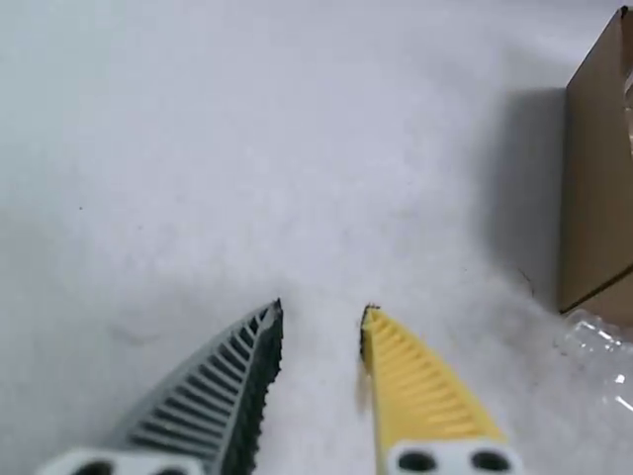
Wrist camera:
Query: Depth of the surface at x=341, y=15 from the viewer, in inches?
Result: approximately 10.9 in
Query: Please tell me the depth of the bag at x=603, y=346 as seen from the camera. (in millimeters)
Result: approximately 175 mm
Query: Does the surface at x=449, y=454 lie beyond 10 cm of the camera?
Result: no
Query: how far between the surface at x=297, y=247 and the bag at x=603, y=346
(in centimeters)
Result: approximately 12.7 cm
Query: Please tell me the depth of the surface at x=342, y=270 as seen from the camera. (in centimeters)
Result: approximately 18.1 cm
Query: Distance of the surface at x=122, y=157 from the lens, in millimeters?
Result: approximately 200 mm
